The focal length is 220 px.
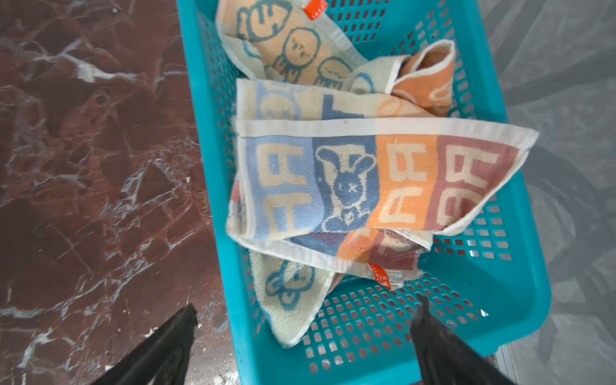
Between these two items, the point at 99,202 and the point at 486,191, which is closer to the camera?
the point at 486,191

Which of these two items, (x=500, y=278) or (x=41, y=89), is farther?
(x=41, y=89)

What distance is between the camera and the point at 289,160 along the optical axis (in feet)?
0.615

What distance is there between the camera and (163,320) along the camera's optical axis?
0.244m

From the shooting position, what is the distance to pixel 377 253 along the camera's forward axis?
0.264m

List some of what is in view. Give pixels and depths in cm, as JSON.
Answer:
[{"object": "teal plastic basket", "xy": [333, 366], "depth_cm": 16.9}, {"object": "towels", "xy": [350, 180], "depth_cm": 20.2}]

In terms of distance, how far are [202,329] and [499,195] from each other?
332mm

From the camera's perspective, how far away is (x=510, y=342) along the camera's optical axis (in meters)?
0.175

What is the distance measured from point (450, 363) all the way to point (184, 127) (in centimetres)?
30.0

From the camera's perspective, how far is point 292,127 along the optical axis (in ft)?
0.638

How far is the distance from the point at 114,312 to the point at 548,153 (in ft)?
1.726

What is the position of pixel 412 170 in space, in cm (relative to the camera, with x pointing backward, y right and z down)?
(-20.6, 10.7, -2.0)

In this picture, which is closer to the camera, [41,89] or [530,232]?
[530,232]

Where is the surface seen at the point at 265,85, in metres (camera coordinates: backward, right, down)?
(-0.196, -0.031, -0.091)

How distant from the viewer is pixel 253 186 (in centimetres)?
16.7

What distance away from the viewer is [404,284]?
9.74 inches

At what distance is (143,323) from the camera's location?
241mm

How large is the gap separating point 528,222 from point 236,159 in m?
0.257
